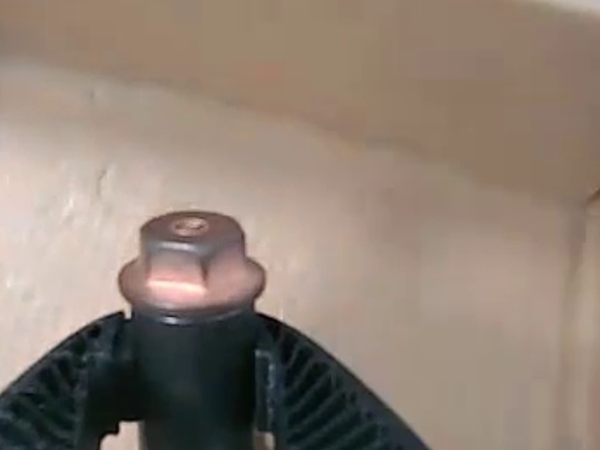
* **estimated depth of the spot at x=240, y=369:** 122 mm.
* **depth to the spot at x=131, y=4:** 147 mm.
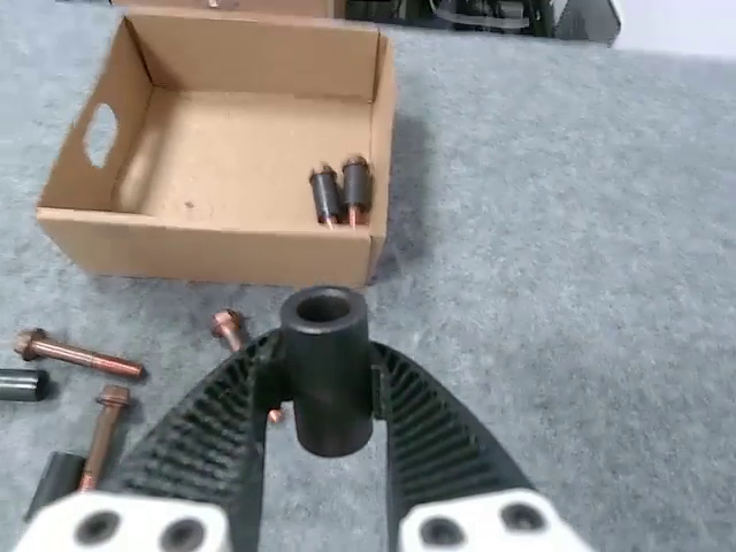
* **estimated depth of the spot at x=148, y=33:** 375 mm.
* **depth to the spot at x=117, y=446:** 290 mm.
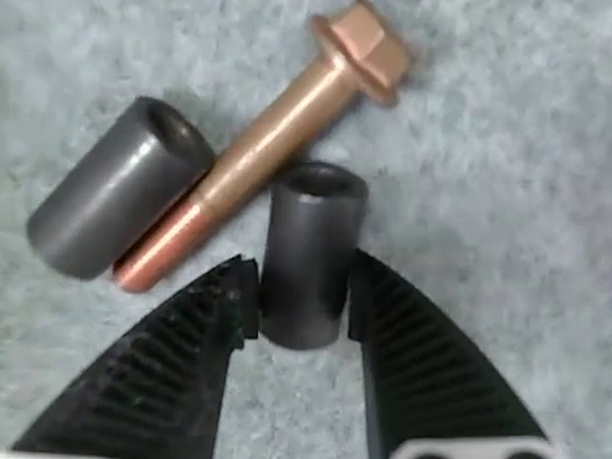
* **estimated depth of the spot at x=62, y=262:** 109 mm.
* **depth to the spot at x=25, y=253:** 127 mm.
